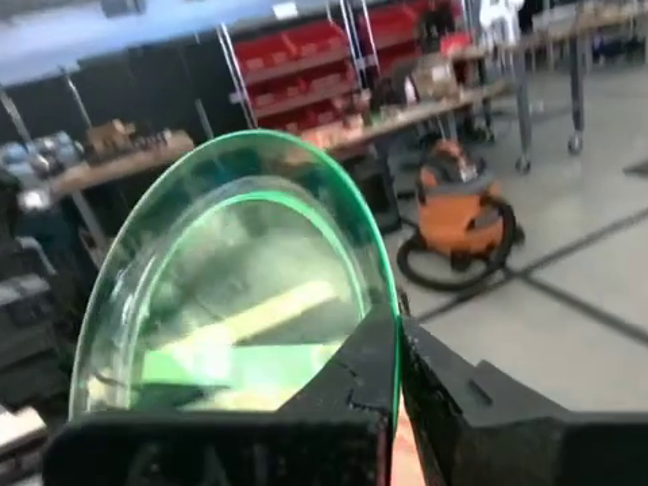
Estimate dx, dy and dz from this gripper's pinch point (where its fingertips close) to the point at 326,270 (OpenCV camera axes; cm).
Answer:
(-1.5, -1.0, 4.0)

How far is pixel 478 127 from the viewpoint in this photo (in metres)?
3.718

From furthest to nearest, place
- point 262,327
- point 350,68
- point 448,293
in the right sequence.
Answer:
point 350,68
point 448,293
point 262,327

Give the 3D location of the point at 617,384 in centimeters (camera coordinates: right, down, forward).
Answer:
(98.1, 47.1, 139.4)

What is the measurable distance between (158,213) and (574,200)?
289.8cm

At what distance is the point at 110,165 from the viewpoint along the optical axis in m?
2.377

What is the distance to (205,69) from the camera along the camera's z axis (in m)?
3.931

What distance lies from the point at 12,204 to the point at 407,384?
0.686 m

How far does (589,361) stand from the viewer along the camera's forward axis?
151.1 cm

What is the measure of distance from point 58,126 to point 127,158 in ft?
6.303

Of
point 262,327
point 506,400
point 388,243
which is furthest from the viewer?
point 388,243

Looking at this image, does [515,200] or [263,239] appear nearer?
[263,239]

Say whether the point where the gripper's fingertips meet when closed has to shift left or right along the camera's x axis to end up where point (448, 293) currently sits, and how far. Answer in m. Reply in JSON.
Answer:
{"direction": "right", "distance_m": 0.602}

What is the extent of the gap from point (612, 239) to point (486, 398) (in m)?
2.508

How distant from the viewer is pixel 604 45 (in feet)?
16.564

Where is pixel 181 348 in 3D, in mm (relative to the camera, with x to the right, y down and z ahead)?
(-53, 40, 167)

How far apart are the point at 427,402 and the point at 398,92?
11.334 feet

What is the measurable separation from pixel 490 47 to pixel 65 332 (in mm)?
3222

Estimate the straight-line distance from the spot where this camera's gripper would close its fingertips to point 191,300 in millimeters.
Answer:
93

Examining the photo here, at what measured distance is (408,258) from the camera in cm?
250.3

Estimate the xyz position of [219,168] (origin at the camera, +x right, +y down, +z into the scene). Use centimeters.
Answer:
(-4.0, -2.9, 17.1)

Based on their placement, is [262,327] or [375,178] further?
[375,178]

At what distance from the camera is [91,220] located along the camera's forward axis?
2343mm

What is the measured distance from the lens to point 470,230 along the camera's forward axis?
219.9 cm

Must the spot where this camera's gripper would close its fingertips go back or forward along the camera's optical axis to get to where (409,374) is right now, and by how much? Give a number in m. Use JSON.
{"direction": "back", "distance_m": 0.022}

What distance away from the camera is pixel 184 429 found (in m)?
0.036

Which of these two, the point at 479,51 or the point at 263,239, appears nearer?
the point at 263,239
